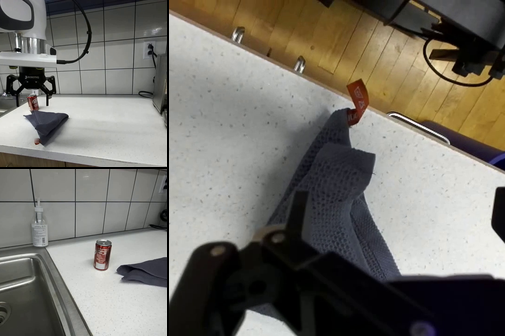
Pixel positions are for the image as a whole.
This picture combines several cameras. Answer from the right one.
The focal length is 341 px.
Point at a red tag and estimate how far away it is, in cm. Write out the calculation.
Position in the image: (358, 98)
Endpoints: (357, 80), (358, 122)
Apparent size = sqrt((358 - 357)**2 + (122 - 80)**2) = 42 px
Actual size ~ 3.3 cm
Distance from the camera = focal length * actual size / apparent size = 341 * 3.3 / 42 = 26.8 cm
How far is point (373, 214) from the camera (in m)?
0.36
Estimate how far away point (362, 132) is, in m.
0.32
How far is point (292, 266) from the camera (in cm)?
9.6
